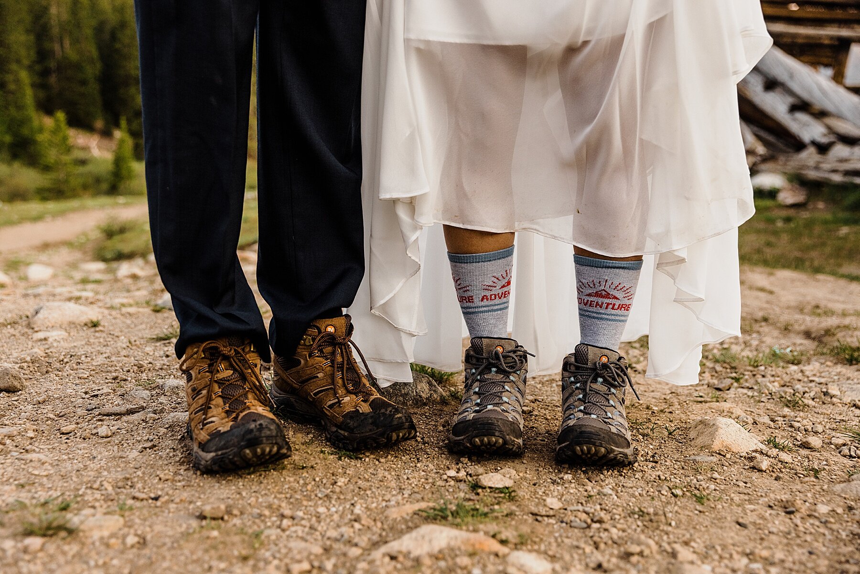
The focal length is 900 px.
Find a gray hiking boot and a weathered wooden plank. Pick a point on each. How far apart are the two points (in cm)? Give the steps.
Gray hiking boot: pixel (594, 409), depth ≈ 118.8 cm
Weathered wooden plank: pixel (782, 112), depth ≈ 433.5 cm
Difference across the image ≈ 179.5 cm
Depth difference = 433.5 - 118.8 = 314.7 cm
Total distance = sqrt(difference across the image^2 + depth difference^2) = sqrt(179.5^2 + 314.7^2) = 362.3 cm
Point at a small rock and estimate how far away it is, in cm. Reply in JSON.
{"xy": [440, 543], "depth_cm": 93.7}
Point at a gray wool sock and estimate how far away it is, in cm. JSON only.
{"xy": [605, 298], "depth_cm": 123.2}
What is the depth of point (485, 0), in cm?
117.2
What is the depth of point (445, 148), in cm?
125.5
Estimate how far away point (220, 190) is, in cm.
110.4
